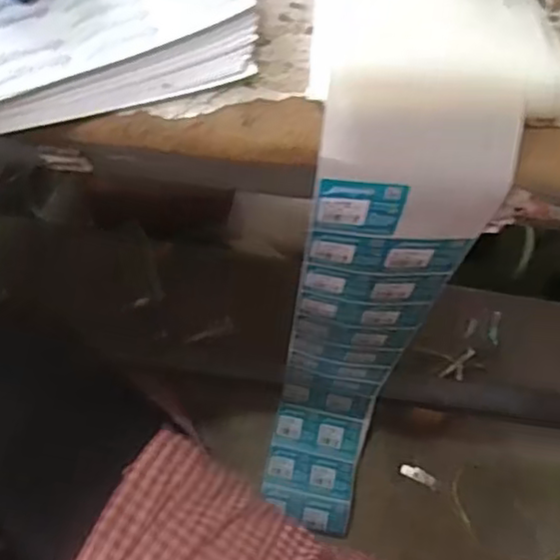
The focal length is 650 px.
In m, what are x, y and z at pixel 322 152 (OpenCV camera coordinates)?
(0.024, -0.076, 0.397)

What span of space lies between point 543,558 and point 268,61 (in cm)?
75.5

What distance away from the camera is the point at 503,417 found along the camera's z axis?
0.938m

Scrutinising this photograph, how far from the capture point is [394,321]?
0.590 metres

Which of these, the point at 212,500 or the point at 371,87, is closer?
the point at 371,87

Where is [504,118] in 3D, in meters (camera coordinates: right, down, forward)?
(0.128, -0.093, 0.398)

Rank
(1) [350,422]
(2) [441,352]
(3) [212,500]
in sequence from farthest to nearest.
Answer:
1. (2) [441,352]
2. (1) [350,422]
3. (3) [212,500]

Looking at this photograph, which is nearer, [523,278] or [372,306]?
[372,306]

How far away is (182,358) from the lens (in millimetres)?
917

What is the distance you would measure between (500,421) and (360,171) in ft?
2.111

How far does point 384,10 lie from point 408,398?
2.012 ft

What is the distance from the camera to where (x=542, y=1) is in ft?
1.494

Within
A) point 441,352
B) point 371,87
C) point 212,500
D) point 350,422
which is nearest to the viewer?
point 371,87

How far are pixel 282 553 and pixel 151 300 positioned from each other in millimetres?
542

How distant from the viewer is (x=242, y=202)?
1177 millimetres

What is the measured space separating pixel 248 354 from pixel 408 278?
47.3cm

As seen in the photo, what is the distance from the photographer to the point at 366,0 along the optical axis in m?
0.434

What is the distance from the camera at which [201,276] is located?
99.4cm

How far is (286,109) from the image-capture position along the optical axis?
1.325ft

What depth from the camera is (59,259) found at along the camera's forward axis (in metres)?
0.966

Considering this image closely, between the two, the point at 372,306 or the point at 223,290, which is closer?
the point at 372,306

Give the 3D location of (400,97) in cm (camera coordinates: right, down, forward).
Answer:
(6.9, -10.6, 39.4)

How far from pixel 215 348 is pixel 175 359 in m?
0.064
